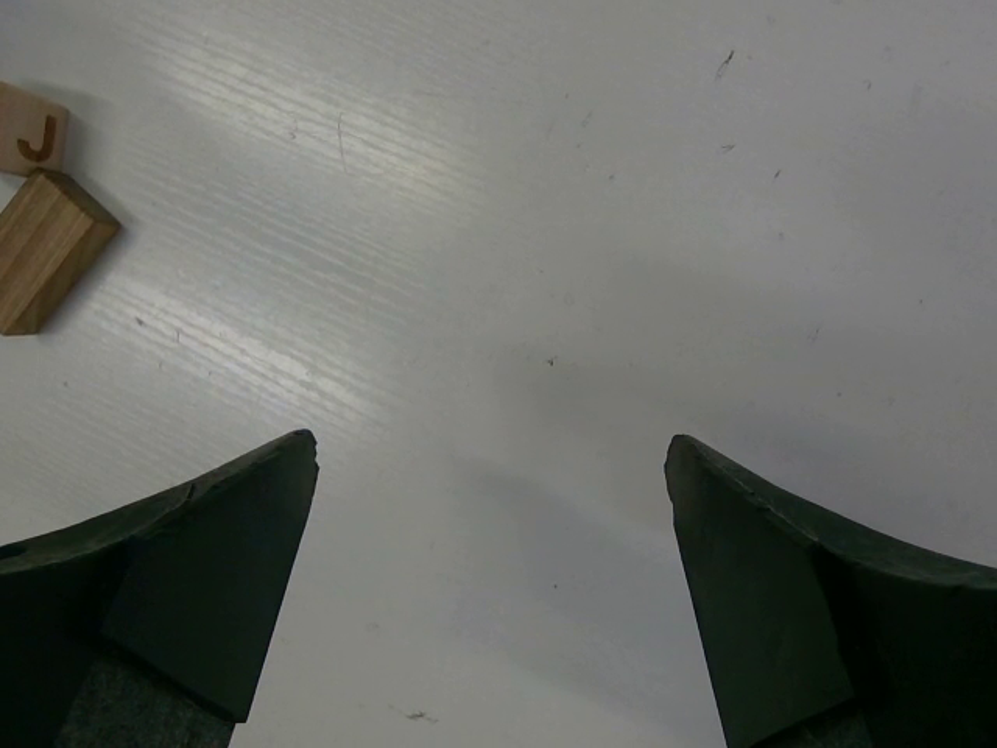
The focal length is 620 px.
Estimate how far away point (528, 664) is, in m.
0.245
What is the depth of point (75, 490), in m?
0.251
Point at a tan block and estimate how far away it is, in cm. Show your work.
Position in the image: (33, 123)
Endpoints: (34, 95), (34, 169)
Size in the image = 169 - 95 = 74 px
Real size ≈ 2.6 cm
Depth = focal length · real size / size in the image = 620 · 2.6 / 74 = 21.8 cm
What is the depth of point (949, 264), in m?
0.216
